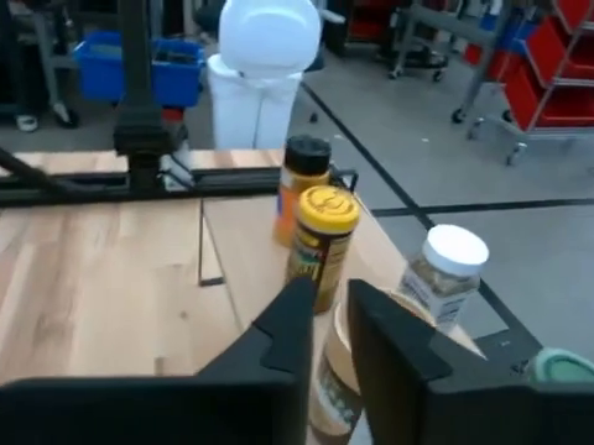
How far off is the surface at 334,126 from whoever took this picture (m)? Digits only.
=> 2.98
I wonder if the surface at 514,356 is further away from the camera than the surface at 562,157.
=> No.
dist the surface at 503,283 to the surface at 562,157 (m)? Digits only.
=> 1.88
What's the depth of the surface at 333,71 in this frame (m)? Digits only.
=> 4.15
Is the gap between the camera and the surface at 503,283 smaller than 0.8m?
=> No.
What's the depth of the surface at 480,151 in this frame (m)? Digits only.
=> 2.98
